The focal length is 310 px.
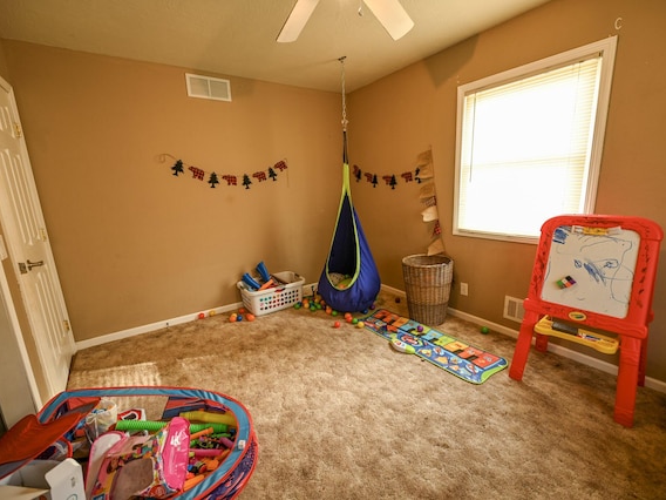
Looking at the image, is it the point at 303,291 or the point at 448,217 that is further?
the point at 303,291

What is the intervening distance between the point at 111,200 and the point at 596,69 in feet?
11.7

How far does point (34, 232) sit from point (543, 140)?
11.6 feet

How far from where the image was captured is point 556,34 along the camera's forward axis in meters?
1.96

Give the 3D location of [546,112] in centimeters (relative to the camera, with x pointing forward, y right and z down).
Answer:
(209, 146, -94)

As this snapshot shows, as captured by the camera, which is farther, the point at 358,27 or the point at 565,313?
the point at 358,27

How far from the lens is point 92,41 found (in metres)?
2.21

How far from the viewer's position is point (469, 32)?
2.31 m

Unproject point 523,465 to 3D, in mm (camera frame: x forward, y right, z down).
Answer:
(1359, 846, 954)

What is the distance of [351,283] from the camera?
114 inches

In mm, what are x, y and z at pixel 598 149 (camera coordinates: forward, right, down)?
(1872, 1627, -614)

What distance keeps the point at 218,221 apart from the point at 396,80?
2.26m

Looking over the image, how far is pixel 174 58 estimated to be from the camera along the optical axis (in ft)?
8.33

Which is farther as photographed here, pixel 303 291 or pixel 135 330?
pixel 303 291

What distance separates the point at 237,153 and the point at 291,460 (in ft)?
8.72

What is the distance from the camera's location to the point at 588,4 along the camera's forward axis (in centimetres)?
182

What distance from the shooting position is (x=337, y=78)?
316cm

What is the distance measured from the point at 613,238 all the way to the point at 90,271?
143 inches

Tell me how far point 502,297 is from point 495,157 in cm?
112

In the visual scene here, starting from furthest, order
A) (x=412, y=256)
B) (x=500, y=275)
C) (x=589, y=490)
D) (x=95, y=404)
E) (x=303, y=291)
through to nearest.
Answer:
1. (x=303, y=291)
2. (x=412, y=256)
3. (x=500, y=275)
4. (x=95, y=404)
5. (x=589, y=490)

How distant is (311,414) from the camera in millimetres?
1722

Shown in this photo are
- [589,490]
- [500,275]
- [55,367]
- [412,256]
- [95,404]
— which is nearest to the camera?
[589,490]

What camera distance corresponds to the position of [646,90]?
168cm
